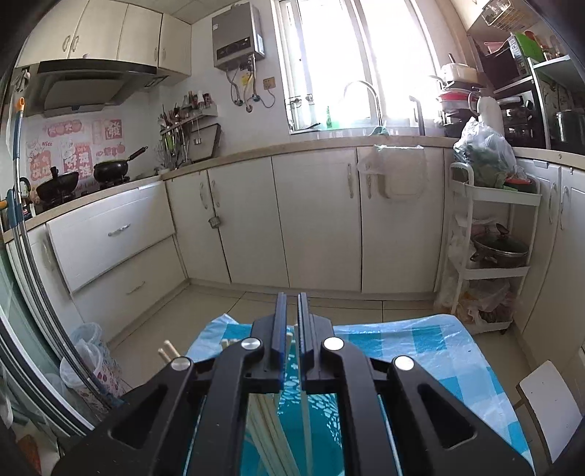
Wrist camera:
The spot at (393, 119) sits 1.16 m from the camera.
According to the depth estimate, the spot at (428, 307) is 0.92 m from the camera.
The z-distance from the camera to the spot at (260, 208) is 1.04 m.
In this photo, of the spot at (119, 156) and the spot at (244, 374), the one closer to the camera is the spot at (244, 374).
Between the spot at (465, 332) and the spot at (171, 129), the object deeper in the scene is the spot at (171, 129).
